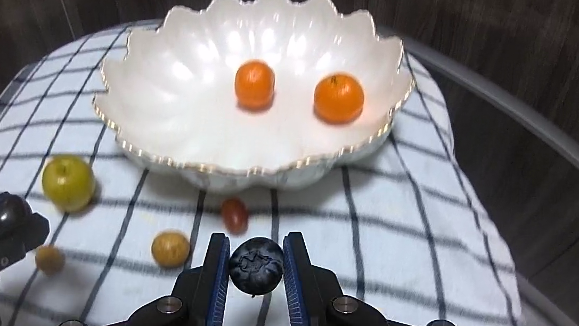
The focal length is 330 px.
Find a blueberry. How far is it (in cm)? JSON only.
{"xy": [255, 266], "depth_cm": 10.5}
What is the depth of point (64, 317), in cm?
18.7
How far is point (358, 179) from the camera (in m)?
0.26
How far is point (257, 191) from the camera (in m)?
0.26
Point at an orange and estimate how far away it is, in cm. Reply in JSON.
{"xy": [337, 97], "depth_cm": 27.7}
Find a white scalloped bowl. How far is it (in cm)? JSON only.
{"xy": [169, 107], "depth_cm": 32.7}
